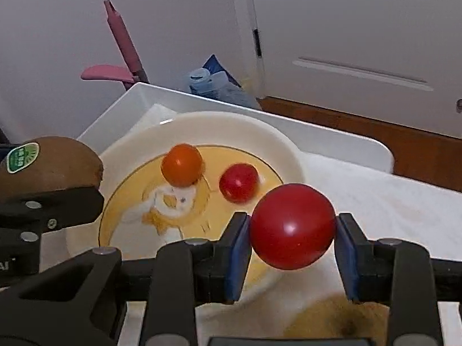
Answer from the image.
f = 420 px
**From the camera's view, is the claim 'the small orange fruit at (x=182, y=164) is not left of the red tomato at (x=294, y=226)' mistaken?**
yes

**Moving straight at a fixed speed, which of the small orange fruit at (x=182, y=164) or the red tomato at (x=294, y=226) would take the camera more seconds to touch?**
the small orange fruit

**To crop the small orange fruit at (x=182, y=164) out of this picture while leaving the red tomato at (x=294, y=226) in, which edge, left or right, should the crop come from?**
left

